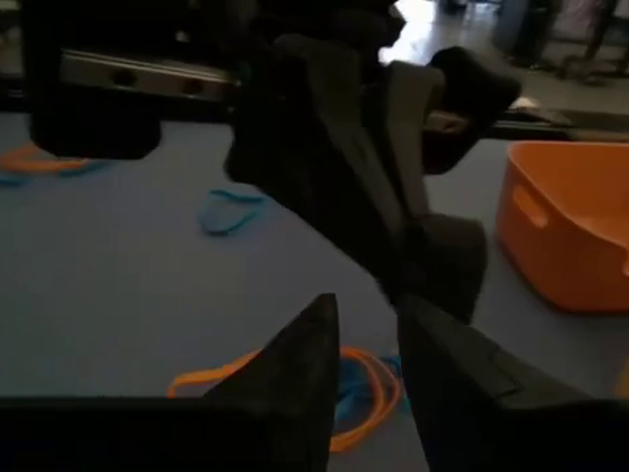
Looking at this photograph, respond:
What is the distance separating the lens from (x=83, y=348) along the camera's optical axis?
257 mm

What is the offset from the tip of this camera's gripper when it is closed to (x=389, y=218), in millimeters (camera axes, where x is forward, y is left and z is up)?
(15, -7, 24)

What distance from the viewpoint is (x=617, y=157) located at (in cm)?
38.0

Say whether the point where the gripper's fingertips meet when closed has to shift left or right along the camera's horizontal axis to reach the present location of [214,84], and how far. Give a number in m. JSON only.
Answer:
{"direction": "left", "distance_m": 0.047}

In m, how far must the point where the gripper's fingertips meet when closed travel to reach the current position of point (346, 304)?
0.195

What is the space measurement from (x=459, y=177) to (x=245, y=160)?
14.29 inches

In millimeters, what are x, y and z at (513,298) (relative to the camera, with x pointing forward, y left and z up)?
(319, -152, -48)

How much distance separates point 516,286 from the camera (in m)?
0.330

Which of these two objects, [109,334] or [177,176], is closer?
[109,334]

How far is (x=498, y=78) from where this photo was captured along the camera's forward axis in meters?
0.181

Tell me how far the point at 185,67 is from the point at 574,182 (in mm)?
384

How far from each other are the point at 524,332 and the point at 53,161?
43.2 centimetres

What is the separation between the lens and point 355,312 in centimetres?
29.6

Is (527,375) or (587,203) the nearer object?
(527,375)

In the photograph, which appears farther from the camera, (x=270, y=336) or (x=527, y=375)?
(x=270, y=336)

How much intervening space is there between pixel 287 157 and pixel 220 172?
11.83 inches

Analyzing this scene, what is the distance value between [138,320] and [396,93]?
0.720 feet

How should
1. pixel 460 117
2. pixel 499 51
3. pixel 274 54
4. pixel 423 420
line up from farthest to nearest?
pixel 499 51, pixel 460 117, pixel 274 54, pixel 423 420

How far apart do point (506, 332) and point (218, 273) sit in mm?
211

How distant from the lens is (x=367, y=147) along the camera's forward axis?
132mm

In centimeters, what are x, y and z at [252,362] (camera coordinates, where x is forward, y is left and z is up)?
(6.9, 1.0, -2.1)

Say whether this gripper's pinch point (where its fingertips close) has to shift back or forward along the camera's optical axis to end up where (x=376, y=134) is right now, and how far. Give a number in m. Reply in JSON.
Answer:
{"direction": "forward", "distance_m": 0.035}

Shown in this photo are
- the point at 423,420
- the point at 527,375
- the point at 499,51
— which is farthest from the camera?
the point at 499,51

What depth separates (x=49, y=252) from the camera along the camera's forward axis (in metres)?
0.320

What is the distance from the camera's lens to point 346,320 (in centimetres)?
29.0

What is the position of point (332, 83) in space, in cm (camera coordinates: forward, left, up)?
(12.9, -0.5, 4.6)

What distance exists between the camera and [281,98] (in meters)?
0.132
